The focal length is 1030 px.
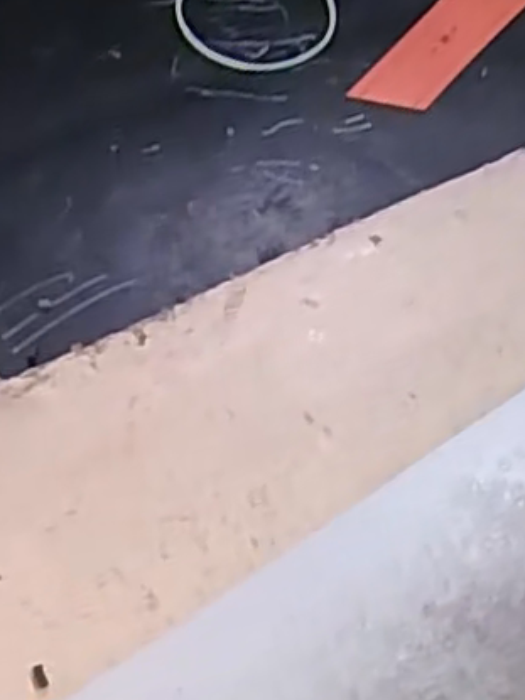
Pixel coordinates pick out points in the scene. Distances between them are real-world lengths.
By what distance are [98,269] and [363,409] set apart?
11.8 cm

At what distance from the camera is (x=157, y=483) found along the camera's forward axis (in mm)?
279

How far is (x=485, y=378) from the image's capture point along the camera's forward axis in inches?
11.94

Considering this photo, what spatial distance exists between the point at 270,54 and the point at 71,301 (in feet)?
0.49

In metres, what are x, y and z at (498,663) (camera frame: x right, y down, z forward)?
(0.054, 0.071, 0.228)

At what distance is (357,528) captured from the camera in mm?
249

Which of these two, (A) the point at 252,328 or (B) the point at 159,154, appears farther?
(B) the point at 159,154

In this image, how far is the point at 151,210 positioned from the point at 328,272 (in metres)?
0.09

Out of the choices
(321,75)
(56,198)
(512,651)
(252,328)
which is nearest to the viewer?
(512,651)

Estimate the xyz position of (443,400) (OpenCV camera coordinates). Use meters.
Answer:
(0.053, 0.015, 0.297)

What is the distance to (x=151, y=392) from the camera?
29.8 centimetres

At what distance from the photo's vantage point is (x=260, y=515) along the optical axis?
0.897ft

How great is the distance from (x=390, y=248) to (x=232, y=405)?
0.268 feet

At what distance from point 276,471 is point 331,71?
0.680ft

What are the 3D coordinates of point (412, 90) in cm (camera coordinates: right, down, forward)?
(6.1, -10.4, 41.8)

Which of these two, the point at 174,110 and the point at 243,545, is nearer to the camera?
the point at 243,545

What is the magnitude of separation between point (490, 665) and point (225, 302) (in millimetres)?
141

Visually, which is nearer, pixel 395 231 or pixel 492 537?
pixel 492 537

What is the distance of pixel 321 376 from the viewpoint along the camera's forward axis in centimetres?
30.2

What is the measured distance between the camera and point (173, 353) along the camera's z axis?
30.8 centimetres

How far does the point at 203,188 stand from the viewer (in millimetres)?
385

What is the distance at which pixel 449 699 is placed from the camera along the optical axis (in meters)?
0.22

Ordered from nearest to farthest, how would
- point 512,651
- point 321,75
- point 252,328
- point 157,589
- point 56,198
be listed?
point 512,651 → point 157,589 → point 252,328 → point 56,198 → point 321,75
